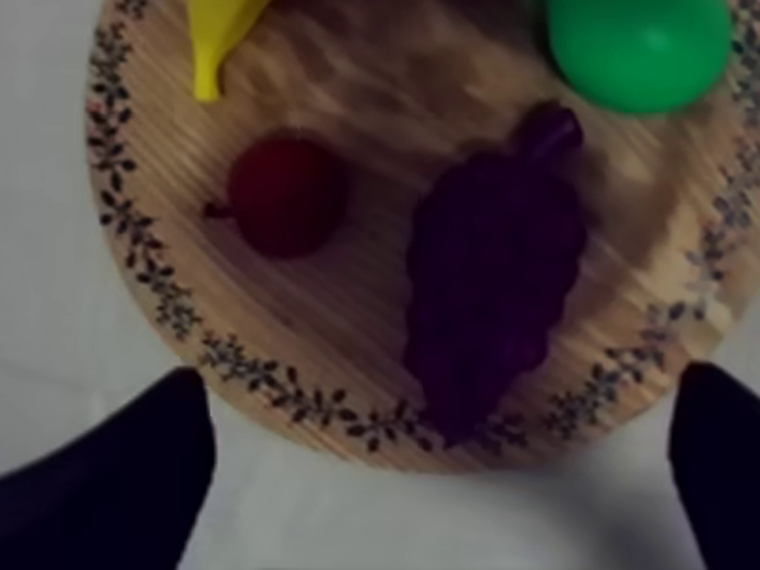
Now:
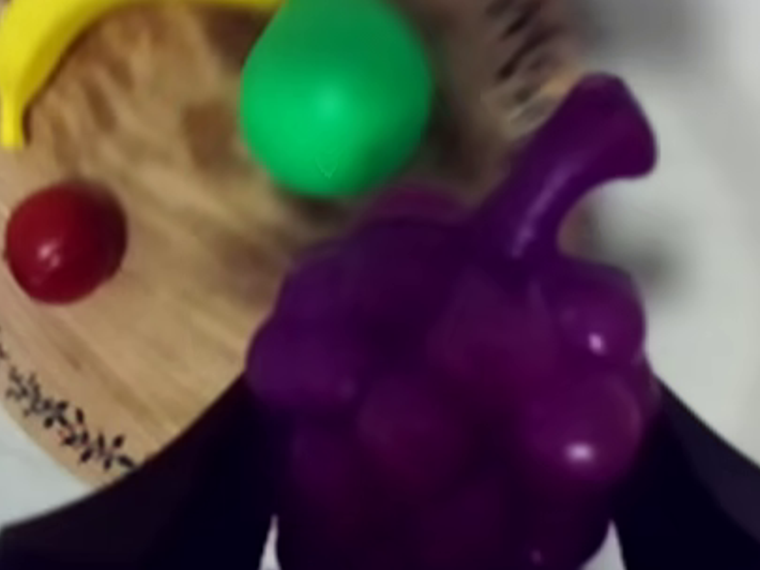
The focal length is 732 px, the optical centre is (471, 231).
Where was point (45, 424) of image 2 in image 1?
[249, 387]
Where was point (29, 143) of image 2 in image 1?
[224, 96]
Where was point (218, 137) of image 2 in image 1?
[450, 83]
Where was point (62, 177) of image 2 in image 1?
[265, 129]
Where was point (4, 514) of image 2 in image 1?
hidden
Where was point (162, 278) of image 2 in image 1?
[388, 224]
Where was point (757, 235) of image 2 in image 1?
out of view
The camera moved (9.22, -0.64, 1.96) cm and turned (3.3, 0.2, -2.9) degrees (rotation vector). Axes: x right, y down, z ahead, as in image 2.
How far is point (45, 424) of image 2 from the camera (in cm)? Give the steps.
Match in image 1: (249, 387)
Lens distortion: too large to triangulate
Depth: about 28.6 cm
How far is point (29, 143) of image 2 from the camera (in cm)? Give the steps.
Match in image 1: (224, 96)
Lens distortion: too large to triangulate
Depth: about 28.0 cm
